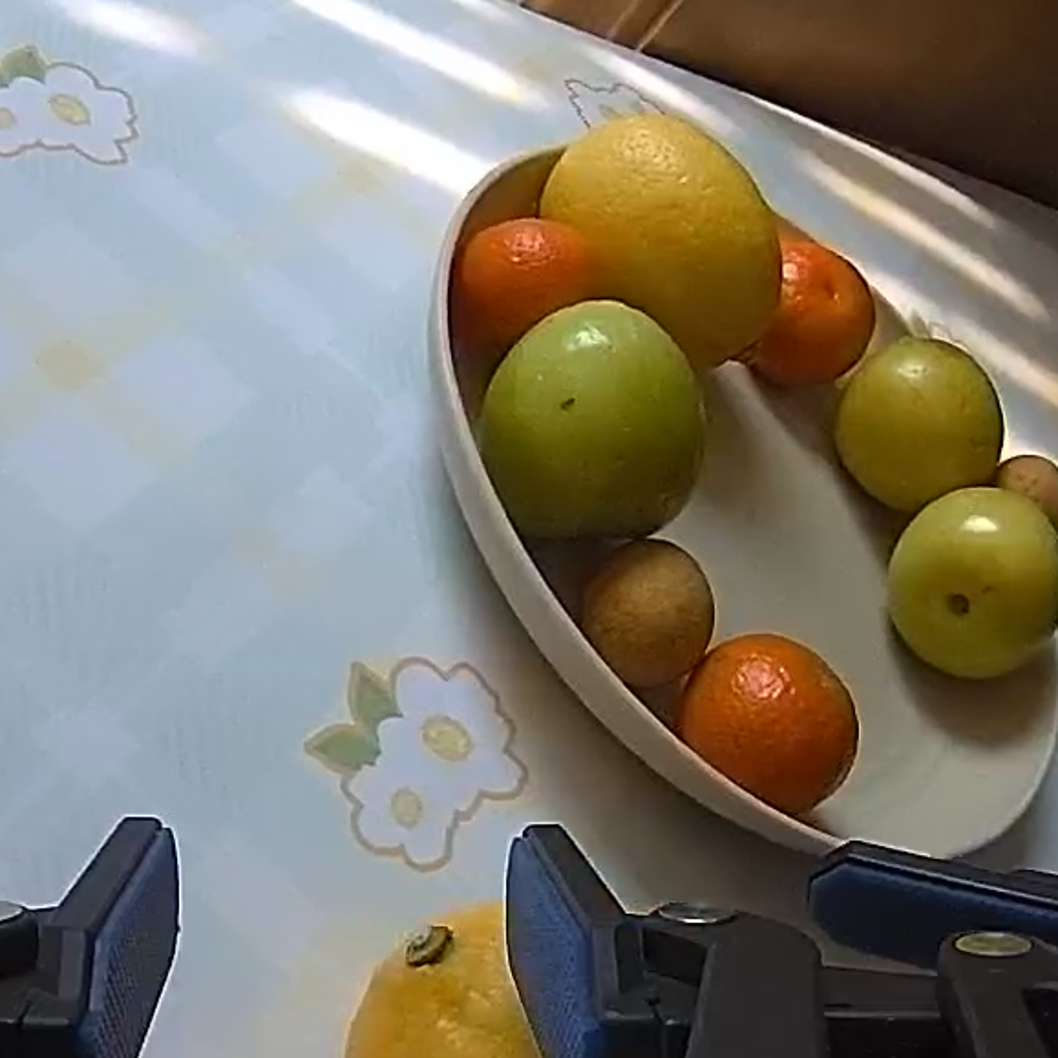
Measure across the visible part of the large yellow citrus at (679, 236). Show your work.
True span ≈ 6.1 cm
Edge pixels: (594, 130), (759, 337)
Span in pixels = √((759 − 594)² + (337 − 130)²) = 265 px
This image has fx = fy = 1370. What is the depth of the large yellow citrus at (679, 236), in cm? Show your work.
Distance = focal length × true span / span in pixels = 1370 × 6.1 / 265 = 31.5 cm
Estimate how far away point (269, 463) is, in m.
0.268
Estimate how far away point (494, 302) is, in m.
0.284
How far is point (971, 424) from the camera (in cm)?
32.7
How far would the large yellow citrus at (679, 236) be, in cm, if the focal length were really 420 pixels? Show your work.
Distance = focal length × true span / span in pixels = 420 × 6.1 / 265 = 9.7 cm
